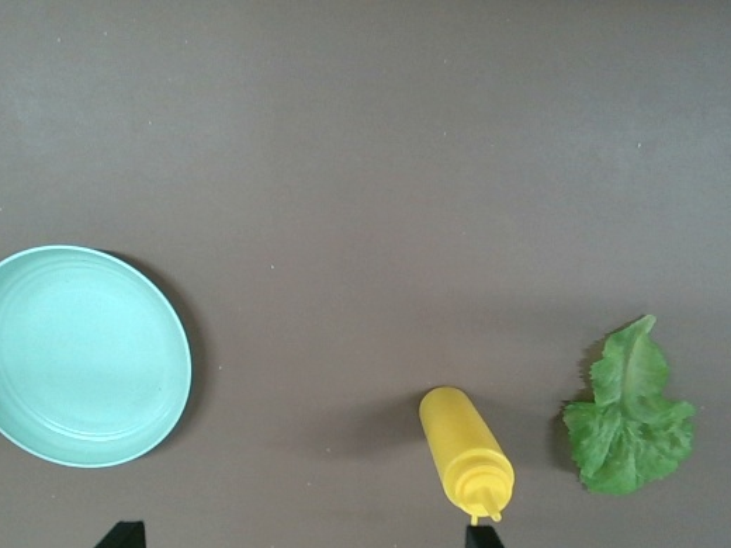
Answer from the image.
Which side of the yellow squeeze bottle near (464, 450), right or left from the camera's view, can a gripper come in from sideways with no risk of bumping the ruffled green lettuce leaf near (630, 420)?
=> left
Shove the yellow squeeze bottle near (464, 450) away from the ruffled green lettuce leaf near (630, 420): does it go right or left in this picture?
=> left
